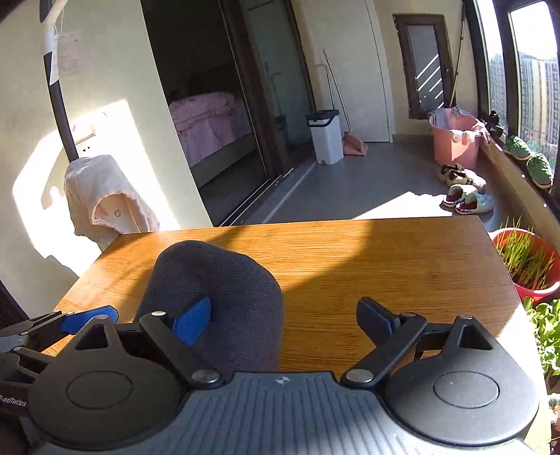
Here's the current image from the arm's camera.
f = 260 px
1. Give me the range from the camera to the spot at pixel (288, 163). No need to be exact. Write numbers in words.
six feet
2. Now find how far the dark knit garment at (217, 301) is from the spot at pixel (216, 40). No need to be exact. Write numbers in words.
six feet
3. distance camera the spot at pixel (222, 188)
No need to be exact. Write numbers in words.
six feet
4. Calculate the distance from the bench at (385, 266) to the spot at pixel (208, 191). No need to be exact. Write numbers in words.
six feet
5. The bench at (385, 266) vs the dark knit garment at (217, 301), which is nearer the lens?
the dark knit garment
